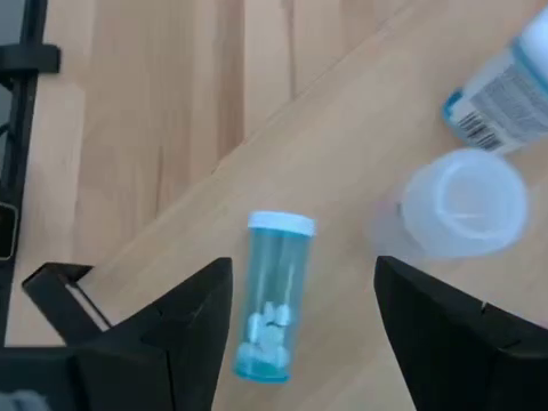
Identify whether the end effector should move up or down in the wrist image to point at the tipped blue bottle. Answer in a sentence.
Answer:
Go down.
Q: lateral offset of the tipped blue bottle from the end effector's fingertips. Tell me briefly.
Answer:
About 8 mm left, I think.
